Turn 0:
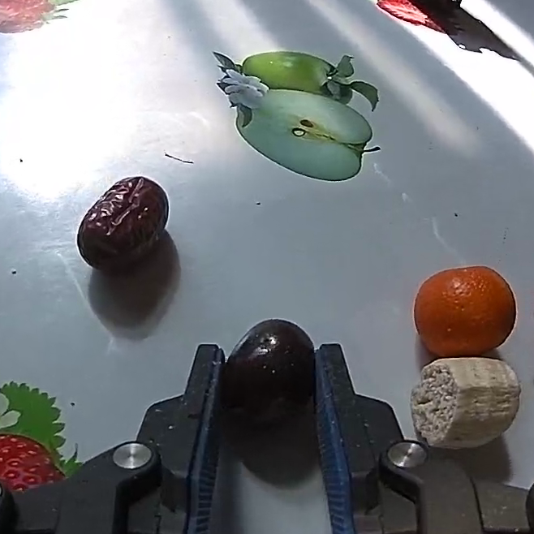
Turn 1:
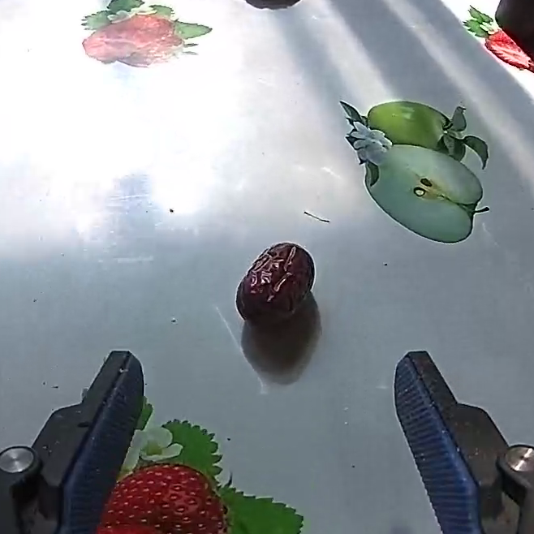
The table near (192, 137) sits 22cm from the camera.
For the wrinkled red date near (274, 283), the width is 2cm.
